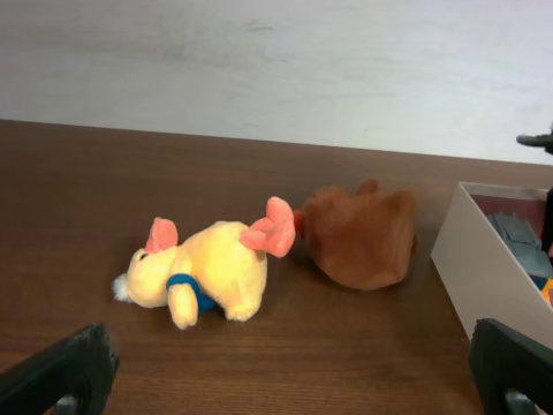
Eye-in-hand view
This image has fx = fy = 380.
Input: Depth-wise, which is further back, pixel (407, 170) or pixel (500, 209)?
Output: pixel (407, 170)
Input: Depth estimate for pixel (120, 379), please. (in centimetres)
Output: 26.2 cm
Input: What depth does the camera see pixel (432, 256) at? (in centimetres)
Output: 39.4 cm
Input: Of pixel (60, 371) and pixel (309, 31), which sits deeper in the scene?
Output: pixel (309, 31)
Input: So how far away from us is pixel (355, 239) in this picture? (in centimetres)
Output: 32.3 cm
